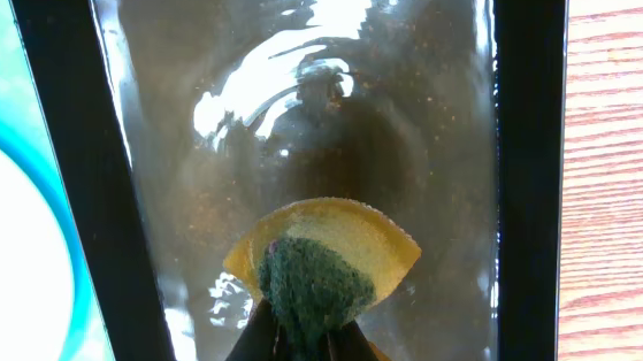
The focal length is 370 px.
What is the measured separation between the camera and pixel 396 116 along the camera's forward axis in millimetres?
171

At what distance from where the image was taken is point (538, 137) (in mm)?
148

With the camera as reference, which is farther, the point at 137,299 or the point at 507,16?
the point at 137,299

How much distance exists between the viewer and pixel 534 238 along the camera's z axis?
0.525ft

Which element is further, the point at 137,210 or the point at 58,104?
the point at 137,210

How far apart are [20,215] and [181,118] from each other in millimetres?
104

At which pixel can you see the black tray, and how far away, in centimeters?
[529,137], 15.3 centimeters

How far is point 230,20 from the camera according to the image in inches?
6.31

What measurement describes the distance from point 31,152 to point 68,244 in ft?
0.17

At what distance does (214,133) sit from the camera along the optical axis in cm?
17.4

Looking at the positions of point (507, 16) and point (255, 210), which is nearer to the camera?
point (507, 16)

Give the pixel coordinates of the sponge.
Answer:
[328, 238]

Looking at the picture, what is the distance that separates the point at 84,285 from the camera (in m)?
0.20

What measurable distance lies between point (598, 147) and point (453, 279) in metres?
0.09

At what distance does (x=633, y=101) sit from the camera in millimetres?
168

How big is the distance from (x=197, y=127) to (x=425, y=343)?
0.529 ft

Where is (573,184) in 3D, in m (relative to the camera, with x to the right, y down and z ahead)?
(0.116, 0.002, 0.177)

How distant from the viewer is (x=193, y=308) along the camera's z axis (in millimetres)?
199

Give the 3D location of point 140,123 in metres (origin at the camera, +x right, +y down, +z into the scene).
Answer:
(-0.086, -0.027, 0.172)
